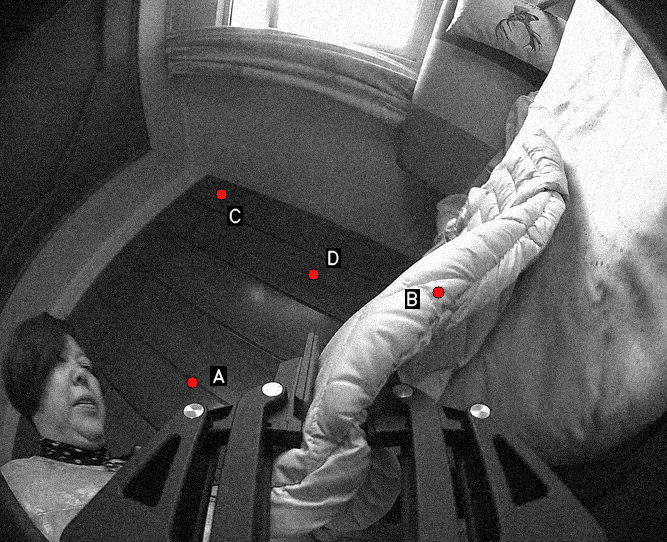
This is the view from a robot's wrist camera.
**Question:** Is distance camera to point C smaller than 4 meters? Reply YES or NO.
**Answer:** YES

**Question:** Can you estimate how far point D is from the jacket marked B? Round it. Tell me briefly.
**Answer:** Best guess: 1.7 meters.

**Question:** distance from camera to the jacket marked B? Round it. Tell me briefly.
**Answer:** Maybe 0.1 meters.

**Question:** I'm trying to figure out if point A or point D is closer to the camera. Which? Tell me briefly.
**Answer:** It's point A.

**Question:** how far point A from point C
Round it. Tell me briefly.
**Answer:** Around 1.6 meters.

